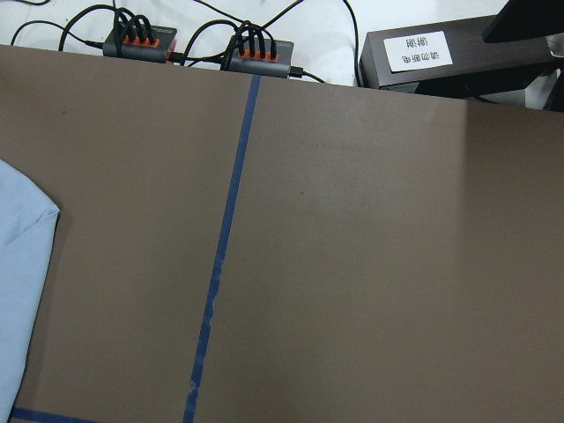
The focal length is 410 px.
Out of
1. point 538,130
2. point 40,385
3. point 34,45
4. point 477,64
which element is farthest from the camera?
point 34,45

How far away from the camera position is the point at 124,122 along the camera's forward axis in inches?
18.65

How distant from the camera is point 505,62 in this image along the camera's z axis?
52.3 centimetres

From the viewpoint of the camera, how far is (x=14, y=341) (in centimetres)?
41.5

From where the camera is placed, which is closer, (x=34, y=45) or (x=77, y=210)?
(x=77, y=210)

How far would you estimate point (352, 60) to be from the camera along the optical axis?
599 millimetres

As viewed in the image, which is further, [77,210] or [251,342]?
[77,210]

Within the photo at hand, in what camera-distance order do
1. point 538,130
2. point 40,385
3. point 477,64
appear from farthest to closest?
point 477,64
point 538,130
point 40,385

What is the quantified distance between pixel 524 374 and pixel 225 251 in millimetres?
326

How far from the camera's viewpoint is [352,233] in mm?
438

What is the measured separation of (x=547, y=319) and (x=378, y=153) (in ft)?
0.798

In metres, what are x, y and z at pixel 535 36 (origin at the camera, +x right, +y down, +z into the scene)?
(0.283, -0.195, 0.455)

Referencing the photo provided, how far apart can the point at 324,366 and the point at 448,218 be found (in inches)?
8.02

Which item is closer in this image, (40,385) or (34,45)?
(40,385)

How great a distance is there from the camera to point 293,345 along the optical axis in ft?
1.350

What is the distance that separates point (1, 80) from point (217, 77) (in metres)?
0.262

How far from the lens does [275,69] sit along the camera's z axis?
566mm

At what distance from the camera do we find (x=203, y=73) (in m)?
0.485

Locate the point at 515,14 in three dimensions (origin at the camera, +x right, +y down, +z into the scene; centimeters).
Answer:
(23.3, -19.6, 40.7)

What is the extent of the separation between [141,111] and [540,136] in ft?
1.503

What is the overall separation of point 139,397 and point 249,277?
0.521 ft

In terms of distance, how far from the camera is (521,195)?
445 millimetres

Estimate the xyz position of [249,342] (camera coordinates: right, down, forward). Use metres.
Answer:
(-0.034, 0.134, 0.413)
